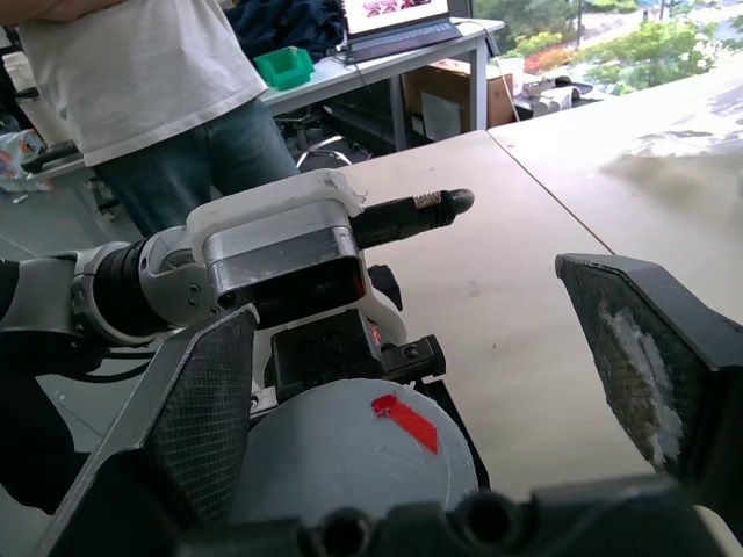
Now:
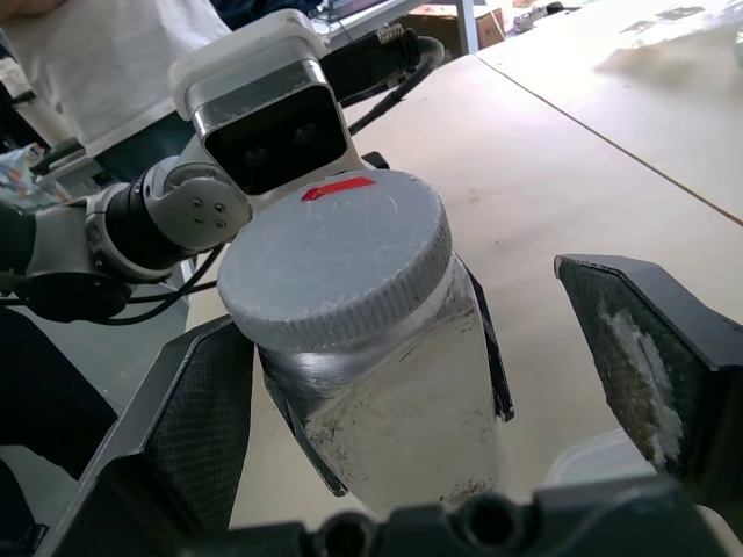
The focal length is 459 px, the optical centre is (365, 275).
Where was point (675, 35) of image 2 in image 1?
[683, 152]
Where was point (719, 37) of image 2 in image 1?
[724, 163]
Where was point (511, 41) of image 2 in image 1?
[523, 122]
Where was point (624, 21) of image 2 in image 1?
[635, 129]
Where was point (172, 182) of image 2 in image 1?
[171, 263]
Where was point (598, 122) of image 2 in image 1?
[603, 229]
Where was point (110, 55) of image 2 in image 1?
[125, 70]
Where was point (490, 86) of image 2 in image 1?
[499, 167]
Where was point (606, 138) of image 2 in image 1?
[610, 248]
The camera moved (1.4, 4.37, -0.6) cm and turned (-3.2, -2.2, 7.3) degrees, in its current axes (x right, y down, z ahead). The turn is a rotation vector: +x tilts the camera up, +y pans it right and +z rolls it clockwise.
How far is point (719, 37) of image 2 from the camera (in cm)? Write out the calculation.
Match in image 1: (724, 163)
Lens distortion: small
With the camera's turn undone = (724, 163) rotated by (3.2, 2.2, -7.3) degrees = (740, 83)
Disparity in y = 83 - 37 = 46 px
Pixels from centre = 83 - 275 = -192 px
Depth = (focal length × move down - pixels from centre × move ahead) / disparity = (459 × 4.37 - (-192) × (-0.6)) / 46 = (2005.83 - 115.2) / 46 = 1890.63 / 46 = 41.1 cm
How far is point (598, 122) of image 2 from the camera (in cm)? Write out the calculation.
Match in image 1: (603, 229)
Lens distortion: small
With the camera's turn undone = (603, 229) rotated by (3.2, 2.2, -7.3) degrees = (618, 170)
Disparity in y = 170 - 122 = 48 px
Pixels from centre = 170 - 275 = -105 px
Depth = (focal length × move down - pixels from centre × move ahead) / disparity = (459 × 4.37 - (-105) × (-0.6)) / 48 = (2005.83 - 63) / 48 = 1942.83 / 48 = 40.5 cm
